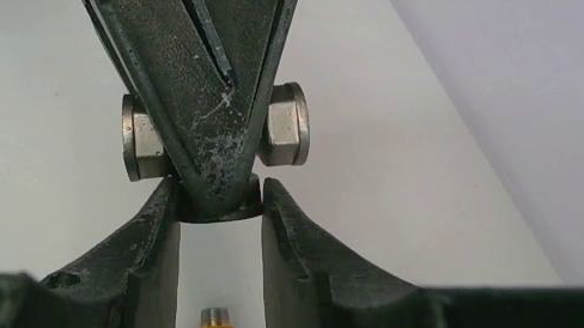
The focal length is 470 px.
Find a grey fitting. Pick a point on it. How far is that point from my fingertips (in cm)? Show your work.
Where the fingertips would meet: pixel (222, 187), depth ~ 14.9 cm
Grey fitting: pixel (285, 143), depth ~ 13.3 cm
Forward = object depth - fingertip depth = 13.3 - 14.9 = -1.6 cm
Right of the fingertips ~ 1.8 cm
Down from the fingertips ~ -1.4 cm
Straight-line distance = sqrt(forward**2 + right**2 + down**2) = sqrt((-1.6)**2 + 1.8**2 + (-1.4)**2) = 2.8 cm
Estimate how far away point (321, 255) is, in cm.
8.6
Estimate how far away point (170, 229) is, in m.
0.10
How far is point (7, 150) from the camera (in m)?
0.34
